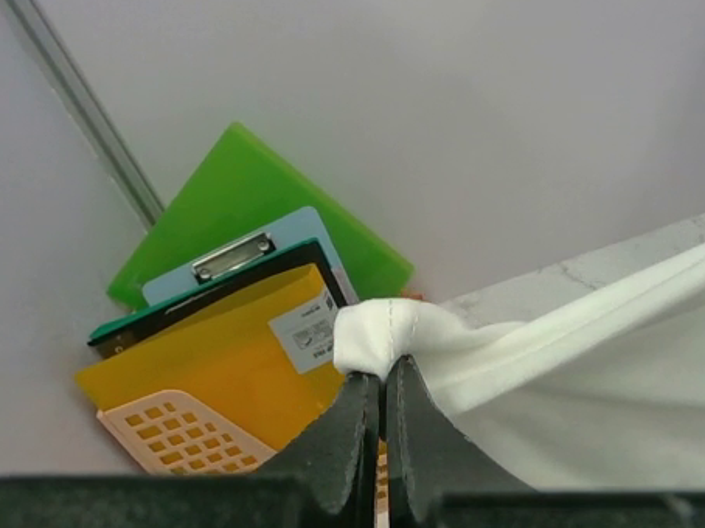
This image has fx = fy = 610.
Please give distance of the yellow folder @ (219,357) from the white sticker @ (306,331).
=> ~0.083m
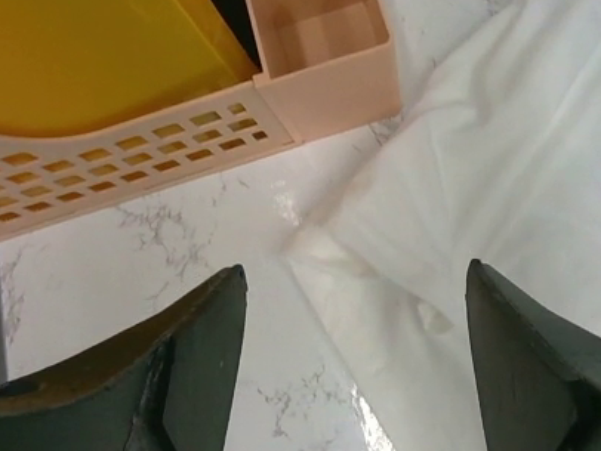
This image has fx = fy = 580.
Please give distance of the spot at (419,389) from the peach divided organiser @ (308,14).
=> ~0.235m
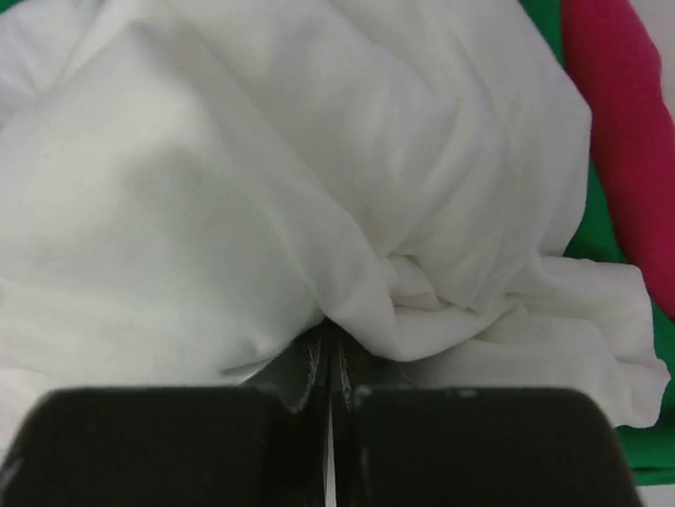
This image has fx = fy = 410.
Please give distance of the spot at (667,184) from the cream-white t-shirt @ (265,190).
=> ~0.158m
